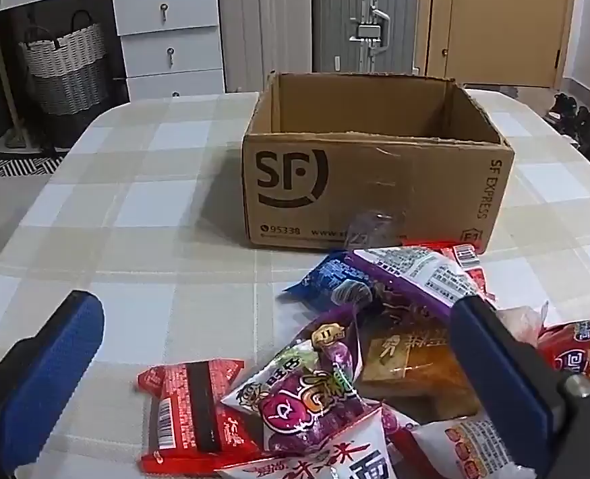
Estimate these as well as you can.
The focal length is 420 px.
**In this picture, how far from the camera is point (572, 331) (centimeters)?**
approximately 21.0 cm

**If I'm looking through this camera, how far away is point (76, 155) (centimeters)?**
approximately 45.3 cm

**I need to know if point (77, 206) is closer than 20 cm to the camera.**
nope

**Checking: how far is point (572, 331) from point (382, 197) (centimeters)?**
approximately 16.3 cm

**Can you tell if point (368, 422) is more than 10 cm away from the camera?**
yep

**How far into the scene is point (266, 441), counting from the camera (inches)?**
approximately 7.7 in

